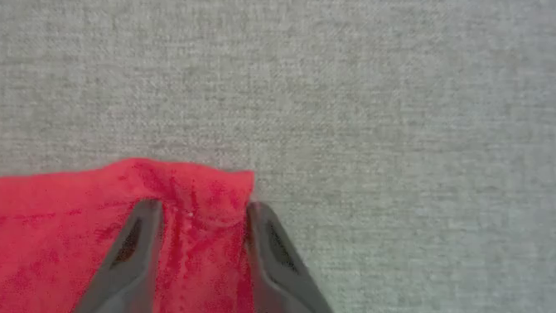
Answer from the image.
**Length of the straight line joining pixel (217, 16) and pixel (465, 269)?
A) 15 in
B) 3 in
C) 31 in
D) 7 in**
B

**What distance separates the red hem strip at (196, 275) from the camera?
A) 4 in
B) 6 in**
A

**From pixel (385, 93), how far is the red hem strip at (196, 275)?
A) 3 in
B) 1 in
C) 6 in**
A

